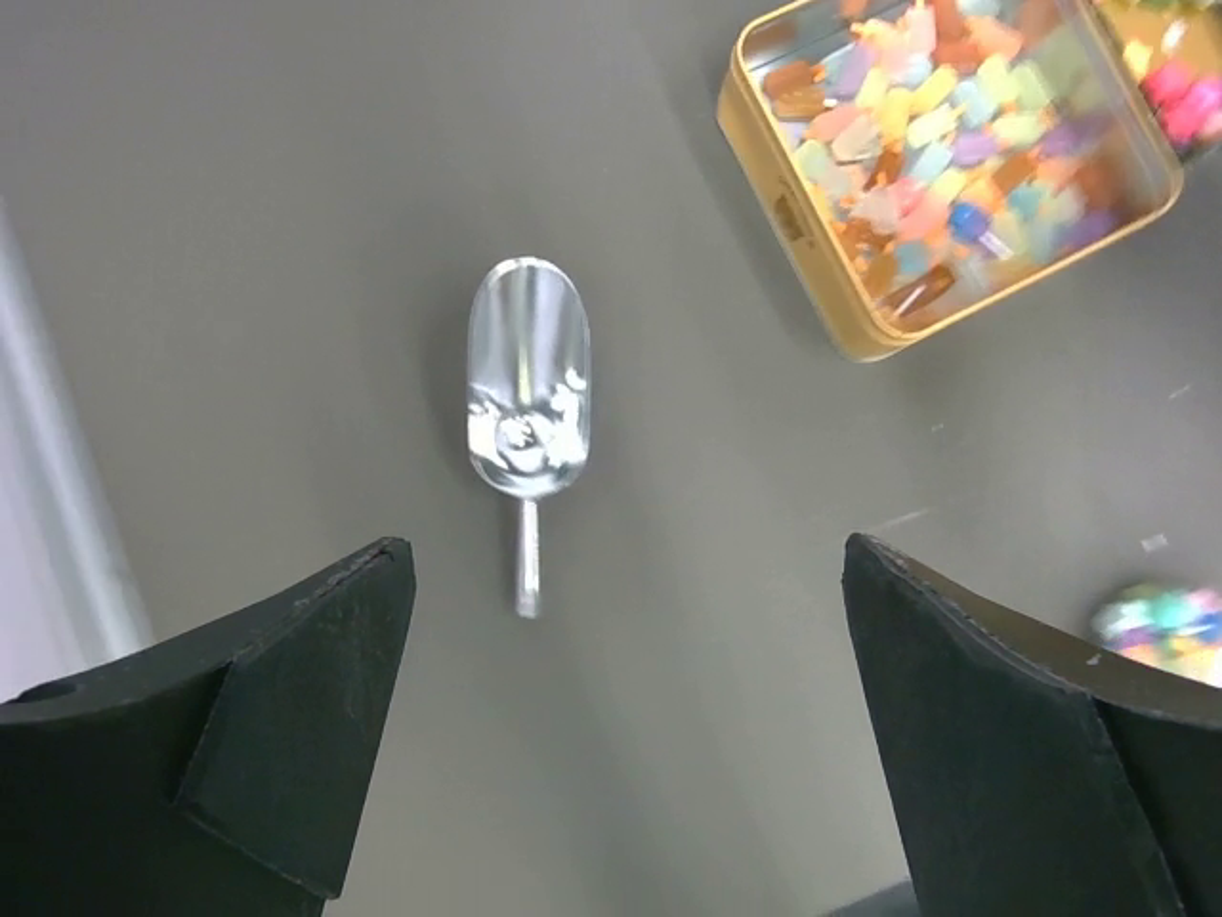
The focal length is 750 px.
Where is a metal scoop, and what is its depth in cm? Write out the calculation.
Pixel: (527, 335)
Edges: (528, 258), (528, 618)
Span in the image = 618 - 258 = 360 px
Actual span ≈ 18.5 cm
Distance = focal length * actual span / span in the image = 750 * 18.5 / 360 = 38.5 cm
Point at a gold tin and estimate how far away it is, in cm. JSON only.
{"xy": [1083, 65], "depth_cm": 40.5}
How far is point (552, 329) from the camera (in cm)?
36.3
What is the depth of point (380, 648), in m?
0.130
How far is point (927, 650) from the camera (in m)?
0.106
